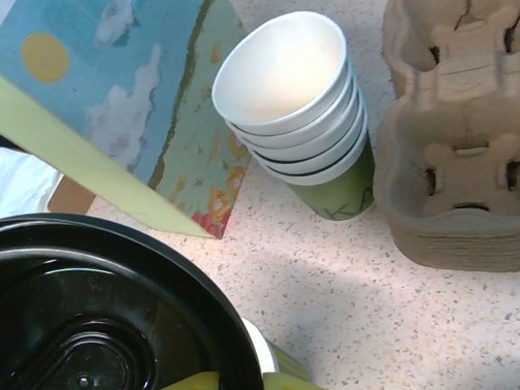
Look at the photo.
Measured against the topmost white paper cup, does the bag at pixel (95, 78) sit left or right in the frame?
A) right
B) left
Answer: B) left
Is the topmost white paper cup narrow enough to fit between fingers with a 18 centimetres opening?
A) Yes
B) No
Answer: A) Yes
